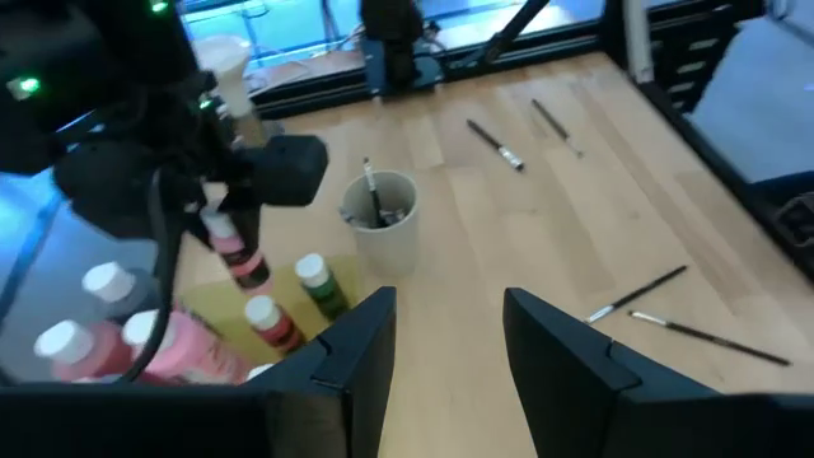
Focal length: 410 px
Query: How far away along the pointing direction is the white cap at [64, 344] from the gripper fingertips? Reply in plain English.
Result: Looks like 155 mm.
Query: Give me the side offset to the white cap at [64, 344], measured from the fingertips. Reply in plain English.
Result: It comes to 265 mm to the left.
